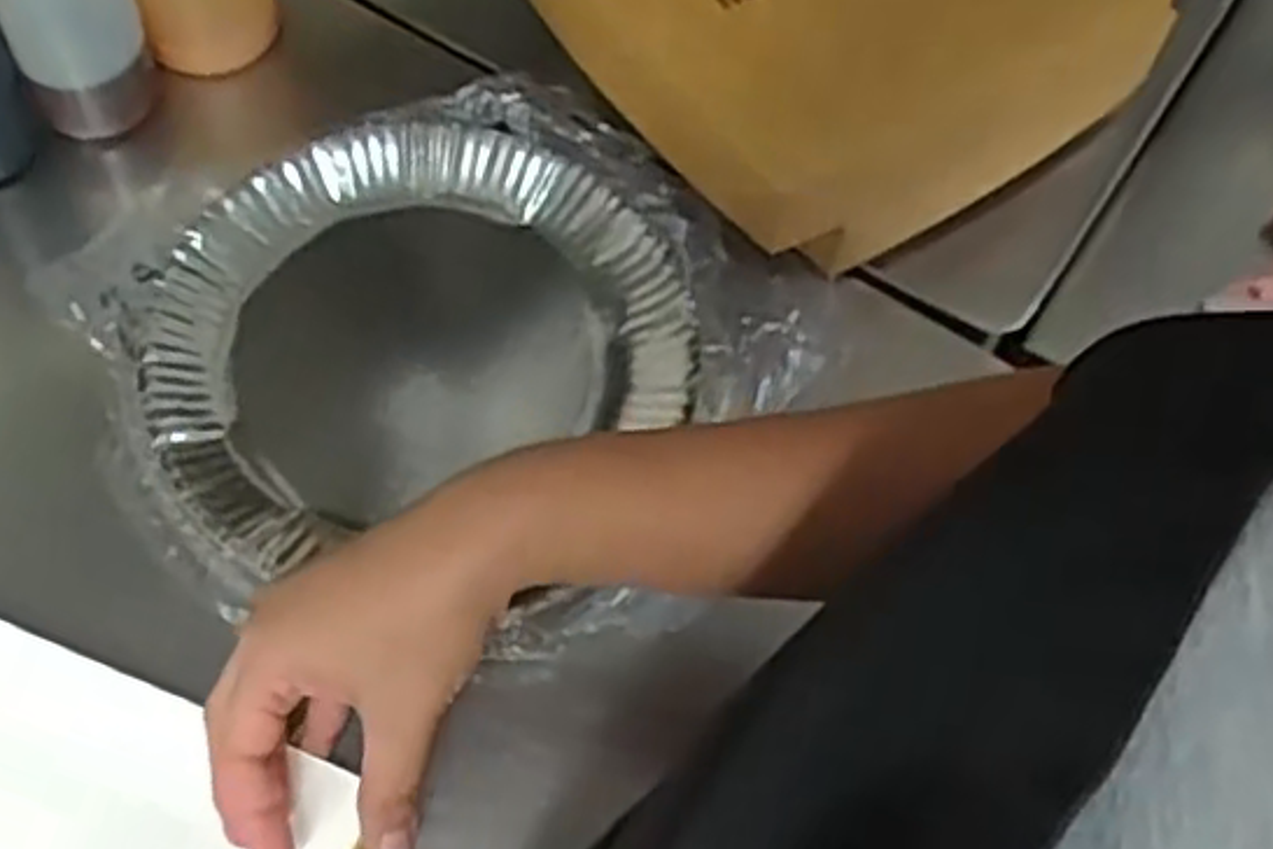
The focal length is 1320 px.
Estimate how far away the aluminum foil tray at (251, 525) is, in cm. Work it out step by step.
Endpoints: (61, 309), (825, 309)
Actual size: about 32.0 cm
Size in pixels = 825 - 61 = 764 px
Depth = focal length * actual size / size in pixels = 1320 * 32.0 / 764 = 55.3 cm
